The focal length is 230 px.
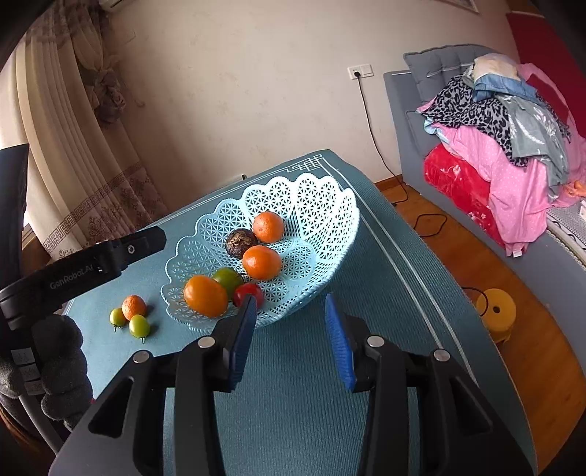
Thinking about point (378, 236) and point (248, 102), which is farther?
point (248, 102)

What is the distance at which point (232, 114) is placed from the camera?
3.894ft

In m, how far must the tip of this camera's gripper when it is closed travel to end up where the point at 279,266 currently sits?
0.10

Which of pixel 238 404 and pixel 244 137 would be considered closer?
pixel 238 404

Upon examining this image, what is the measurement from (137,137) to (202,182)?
575 mm

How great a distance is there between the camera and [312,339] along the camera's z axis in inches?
6.86

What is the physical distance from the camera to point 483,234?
35.13 inches

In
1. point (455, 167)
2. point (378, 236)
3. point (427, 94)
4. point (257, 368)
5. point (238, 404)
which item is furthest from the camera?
point (427, 94)

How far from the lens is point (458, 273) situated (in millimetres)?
891

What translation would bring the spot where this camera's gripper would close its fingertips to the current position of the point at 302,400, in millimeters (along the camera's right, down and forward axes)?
(7, 79, 6)

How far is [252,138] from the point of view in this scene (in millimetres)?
1299

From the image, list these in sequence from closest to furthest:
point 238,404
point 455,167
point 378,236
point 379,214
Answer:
point 238,404 → point 378,236 → point 379,214 → point 455,167

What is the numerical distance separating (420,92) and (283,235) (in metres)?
1.54

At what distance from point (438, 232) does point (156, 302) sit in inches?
54.22

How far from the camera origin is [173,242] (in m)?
0.40

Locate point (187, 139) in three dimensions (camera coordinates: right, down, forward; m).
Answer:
(-0.653, -0.647, 1.212)

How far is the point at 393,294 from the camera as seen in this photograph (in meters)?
0.18

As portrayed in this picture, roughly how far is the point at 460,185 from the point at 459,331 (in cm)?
118.8

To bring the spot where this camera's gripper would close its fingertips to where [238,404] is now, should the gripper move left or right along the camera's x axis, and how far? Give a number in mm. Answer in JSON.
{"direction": "left", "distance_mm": 44}

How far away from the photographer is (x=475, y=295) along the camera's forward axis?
2.498ft

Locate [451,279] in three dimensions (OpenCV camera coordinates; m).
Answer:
(0.147, 0.034, 0.167)

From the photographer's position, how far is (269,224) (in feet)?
0.86

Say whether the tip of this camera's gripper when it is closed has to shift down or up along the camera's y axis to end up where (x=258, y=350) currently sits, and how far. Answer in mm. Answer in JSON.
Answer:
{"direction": "down", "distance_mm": 60}

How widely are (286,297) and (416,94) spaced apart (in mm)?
1622

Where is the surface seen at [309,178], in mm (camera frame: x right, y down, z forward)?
(23, -77, 267)

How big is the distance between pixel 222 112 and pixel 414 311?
55.69 inches

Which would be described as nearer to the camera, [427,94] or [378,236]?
[378,236]
